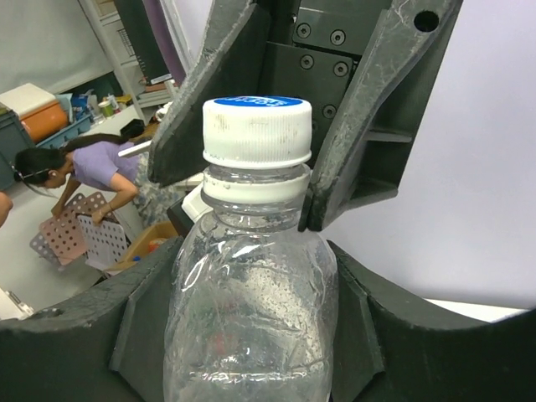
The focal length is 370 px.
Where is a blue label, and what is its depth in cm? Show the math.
Pixel: (274, 102)
Edges: (214, 101), (301, 101)
Size in the image = 301 - 214 = 87 px
Real size ≈ 2.4 cm
Distance from the camera = focal length * real size / size in the image = 370 * 2.4 / 87 = 10.2 cm
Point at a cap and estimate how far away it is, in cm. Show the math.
Pixel: (256, 126)
Edges: (203, 133), (311, 133)
Size in the image = 311 - 203 = 108 px
Real size ≈ 2.9 cm
Distance from the camera = focal length * real size / size in the image = 370 * 2.9 / 108 = 9.9 cm
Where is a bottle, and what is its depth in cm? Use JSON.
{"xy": [249, 334], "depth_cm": 9.7}
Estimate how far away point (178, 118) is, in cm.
11.4
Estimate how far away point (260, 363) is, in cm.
9.7
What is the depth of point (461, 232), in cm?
63.5
